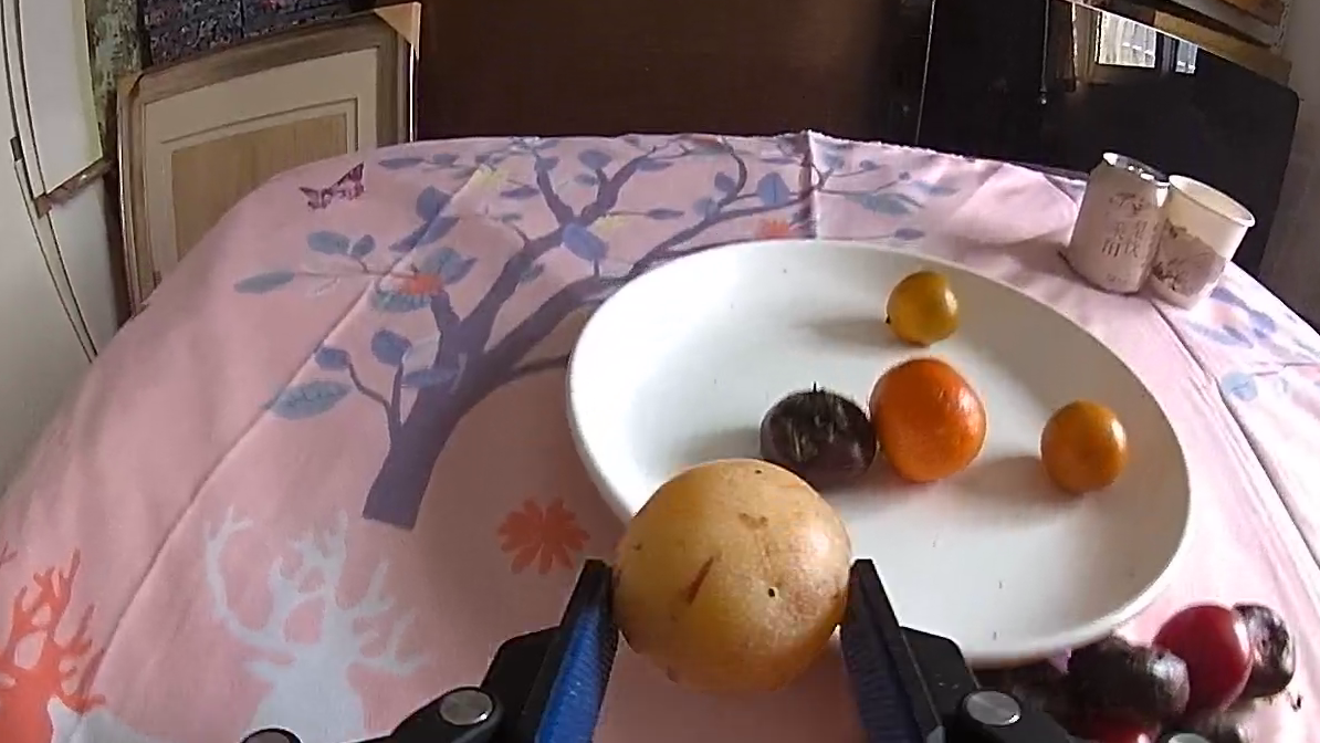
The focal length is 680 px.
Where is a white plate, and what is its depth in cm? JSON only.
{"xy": [990, 561], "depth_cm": 22.5}
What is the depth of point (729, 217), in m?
0.447
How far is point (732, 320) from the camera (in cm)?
32.7
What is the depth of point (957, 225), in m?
0.478
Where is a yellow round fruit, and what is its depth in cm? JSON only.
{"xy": [732, 565], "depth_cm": 10.2}
